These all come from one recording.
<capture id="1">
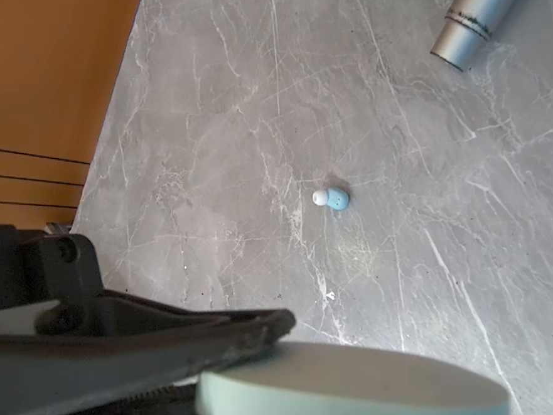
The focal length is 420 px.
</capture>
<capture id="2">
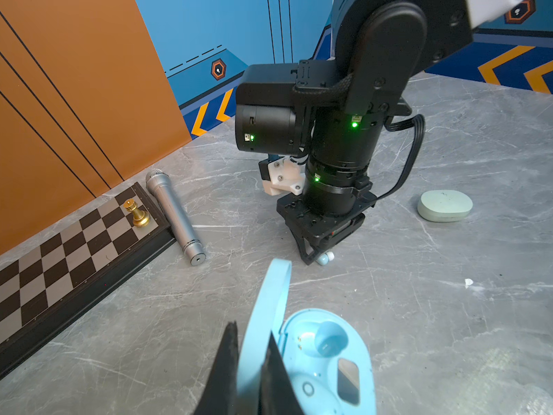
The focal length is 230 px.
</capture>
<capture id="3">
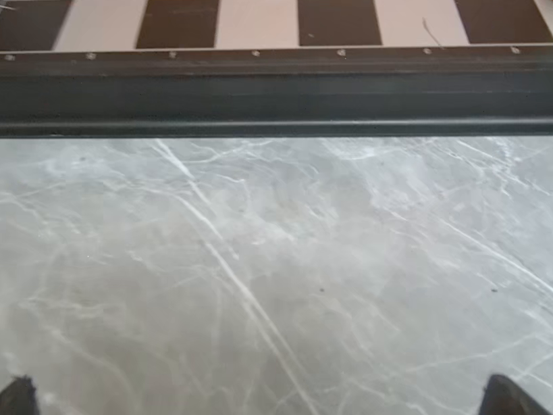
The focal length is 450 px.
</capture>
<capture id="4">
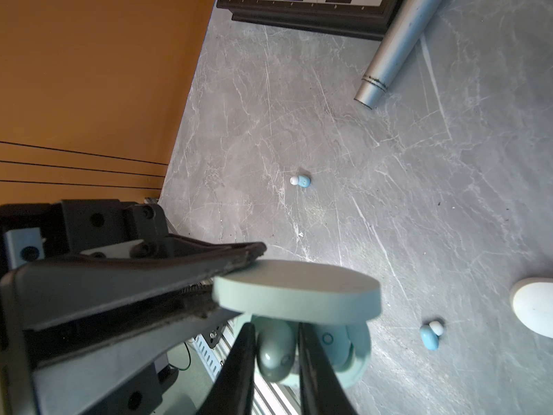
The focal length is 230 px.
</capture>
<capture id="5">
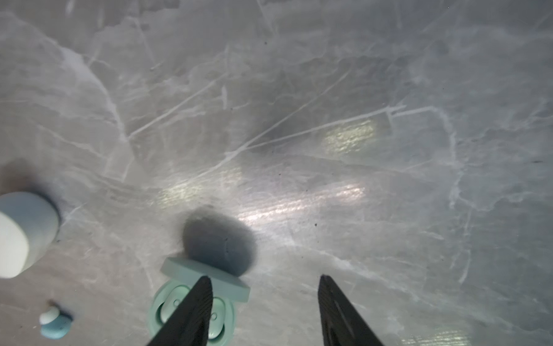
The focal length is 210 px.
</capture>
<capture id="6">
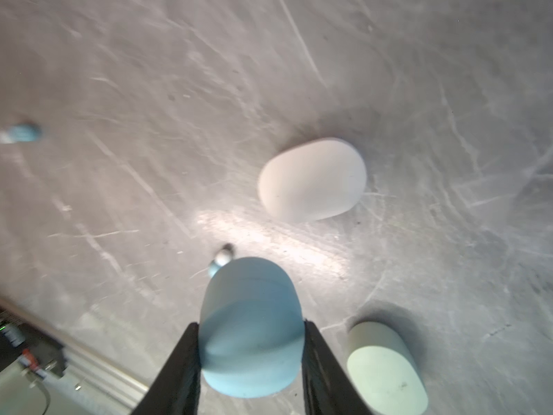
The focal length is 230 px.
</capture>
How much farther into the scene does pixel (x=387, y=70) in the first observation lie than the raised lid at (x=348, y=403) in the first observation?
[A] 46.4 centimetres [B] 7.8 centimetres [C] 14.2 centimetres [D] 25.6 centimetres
D
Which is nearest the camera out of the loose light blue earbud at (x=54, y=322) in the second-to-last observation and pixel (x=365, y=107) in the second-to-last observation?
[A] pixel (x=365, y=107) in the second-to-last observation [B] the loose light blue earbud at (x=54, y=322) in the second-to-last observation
A
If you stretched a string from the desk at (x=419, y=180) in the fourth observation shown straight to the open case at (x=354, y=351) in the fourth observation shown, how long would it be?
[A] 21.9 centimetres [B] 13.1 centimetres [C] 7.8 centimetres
A
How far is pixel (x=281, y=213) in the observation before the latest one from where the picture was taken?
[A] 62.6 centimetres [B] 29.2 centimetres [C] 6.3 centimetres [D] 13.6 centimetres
D
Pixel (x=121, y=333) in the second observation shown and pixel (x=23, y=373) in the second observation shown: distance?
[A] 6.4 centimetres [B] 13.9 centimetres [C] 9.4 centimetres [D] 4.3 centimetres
B
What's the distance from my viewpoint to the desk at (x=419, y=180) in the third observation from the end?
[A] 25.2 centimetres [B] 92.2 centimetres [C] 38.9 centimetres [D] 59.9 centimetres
A
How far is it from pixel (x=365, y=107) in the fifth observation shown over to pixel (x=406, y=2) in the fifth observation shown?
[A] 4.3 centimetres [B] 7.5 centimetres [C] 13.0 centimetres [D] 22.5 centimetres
A
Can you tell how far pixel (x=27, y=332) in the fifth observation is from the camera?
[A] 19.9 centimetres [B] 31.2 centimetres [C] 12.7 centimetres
A
